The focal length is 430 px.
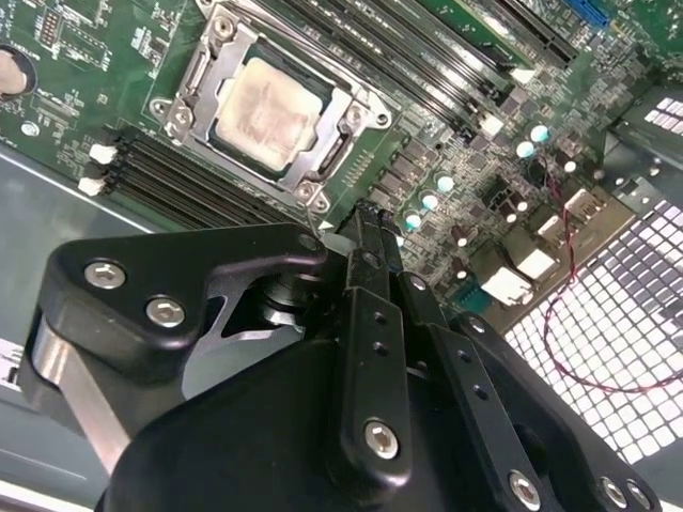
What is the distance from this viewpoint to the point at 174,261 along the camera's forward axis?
81mm

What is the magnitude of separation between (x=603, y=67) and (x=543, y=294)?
11.0 centimetres

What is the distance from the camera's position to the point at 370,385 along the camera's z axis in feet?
0.23

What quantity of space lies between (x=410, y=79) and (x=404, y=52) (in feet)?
0.04

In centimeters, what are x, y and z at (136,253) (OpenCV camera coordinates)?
(-3.8, 0.0, 7.8)

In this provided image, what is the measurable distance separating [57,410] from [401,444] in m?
0.06

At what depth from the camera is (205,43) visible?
0.18 metres

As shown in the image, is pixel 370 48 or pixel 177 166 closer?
pixel 370 48

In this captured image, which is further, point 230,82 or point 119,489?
point 230,82

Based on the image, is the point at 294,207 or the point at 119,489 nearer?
the point at 119,489

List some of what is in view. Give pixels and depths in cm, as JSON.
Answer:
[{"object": "cpu", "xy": [268, 111], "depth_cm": 19.8}, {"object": "board", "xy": [74, 42], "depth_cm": 19.1}, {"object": "cover", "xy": [195, 74], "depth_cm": 19.1}]

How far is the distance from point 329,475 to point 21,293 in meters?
0.30

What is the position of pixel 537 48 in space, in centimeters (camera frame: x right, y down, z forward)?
(8.5, -9.0, 18.2)

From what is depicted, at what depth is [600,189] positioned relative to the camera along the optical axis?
0.697 ft

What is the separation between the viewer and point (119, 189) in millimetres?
225

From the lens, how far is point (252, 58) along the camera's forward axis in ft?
0.61

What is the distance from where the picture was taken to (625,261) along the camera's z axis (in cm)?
18.8

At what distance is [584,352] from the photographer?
18.4cm
